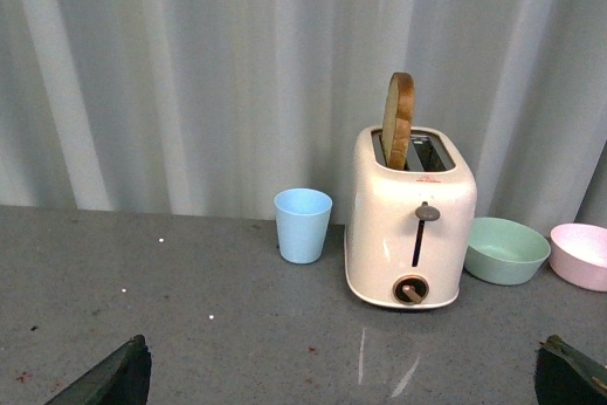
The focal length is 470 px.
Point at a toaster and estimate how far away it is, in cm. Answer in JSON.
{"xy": [412, 213], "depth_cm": 48.0}
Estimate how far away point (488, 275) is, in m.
0.61
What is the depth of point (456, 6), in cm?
59.5
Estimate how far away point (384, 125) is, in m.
0.57
